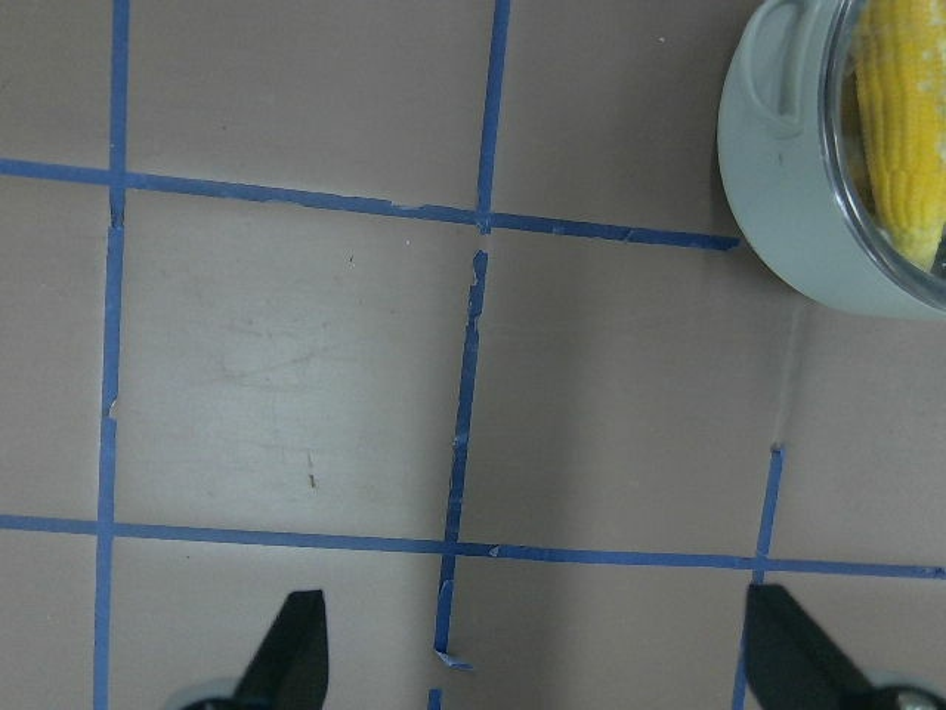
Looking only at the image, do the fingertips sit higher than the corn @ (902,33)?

No.

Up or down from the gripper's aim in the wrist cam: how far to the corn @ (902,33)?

214 mm up.

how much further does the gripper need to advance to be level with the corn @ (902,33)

252 mm.

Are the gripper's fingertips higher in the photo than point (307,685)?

Yes.

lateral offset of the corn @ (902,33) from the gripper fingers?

226 mm right.

